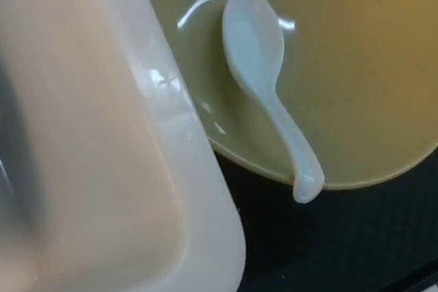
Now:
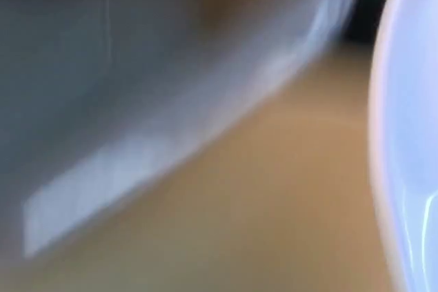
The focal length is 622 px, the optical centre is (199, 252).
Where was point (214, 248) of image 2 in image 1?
out of view
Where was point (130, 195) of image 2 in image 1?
out of view
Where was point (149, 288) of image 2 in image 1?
out of view
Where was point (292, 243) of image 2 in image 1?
out of view
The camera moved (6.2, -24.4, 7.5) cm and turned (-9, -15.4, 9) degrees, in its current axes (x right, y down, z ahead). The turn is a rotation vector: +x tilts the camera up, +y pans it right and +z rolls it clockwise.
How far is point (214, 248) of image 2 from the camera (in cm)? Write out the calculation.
In image 1: out of view, so can't triangulate
Estimated depth ≈ 23.6 cm
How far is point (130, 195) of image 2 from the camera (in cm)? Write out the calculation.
In image 1: out of view, so can't triangulate
Estimated depth ≈ 22.7 cm
